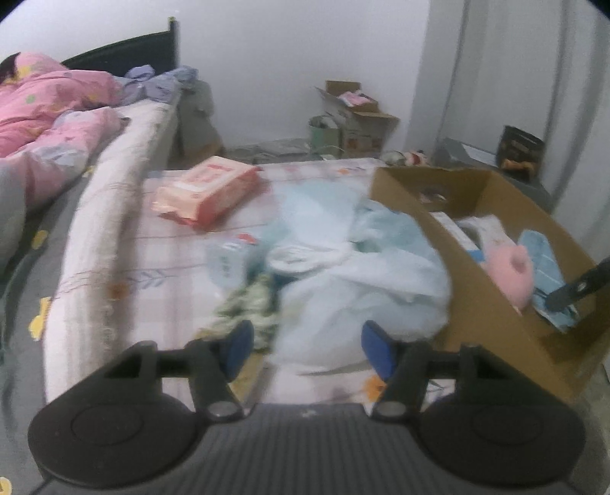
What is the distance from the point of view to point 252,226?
450 mm

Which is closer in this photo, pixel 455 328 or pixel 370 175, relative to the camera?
pixel 455 328

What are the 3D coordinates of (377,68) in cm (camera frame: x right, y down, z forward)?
(46.8, -126.5, 154.9)

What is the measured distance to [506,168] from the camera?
0.962m

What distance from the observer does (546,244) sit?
350mm

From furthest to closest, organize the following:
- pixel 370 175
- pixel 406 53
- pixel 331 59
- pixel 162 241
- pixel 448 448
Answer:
1. pixel 331 59
2. pixel 406 53
3. pixel 370 175
4. pixel 162 241
5. pixel 448 448

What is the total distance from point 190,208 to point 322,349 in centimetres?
29.9

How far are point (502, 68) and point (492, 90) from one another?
156mm

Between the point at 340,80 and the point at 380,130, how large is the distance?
1.681 feet

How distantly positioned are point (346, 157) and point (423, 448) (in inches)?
73.44

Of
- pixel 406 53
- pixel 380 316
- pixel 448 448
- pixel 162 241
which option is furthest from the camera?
pixel 406 53

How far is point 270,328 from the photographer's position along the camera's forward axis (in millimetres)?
277

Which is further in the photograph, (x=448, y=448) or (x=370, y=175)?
(x=370, y=175)

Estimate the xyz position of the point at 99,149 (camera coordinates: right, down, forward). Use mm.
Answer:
(-598, -307, 603)

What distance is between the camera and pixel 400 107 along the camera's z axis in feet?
4.881

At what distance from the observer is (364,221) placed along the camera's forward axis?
28.8 cm

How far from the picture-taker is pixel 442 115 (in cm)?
147.3

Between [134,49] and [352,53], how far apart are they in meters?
1.463

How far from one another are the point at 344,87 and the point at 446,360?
6.810 ft

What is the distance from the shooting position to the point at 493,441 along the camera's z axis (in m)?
0.040

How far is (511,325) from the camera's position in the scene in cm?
19.9

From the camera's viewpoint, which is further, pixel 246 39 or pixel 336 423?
pixel 246 39

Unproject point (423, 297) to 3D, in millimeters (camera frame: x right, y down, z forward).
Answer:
(108, 38, 244)
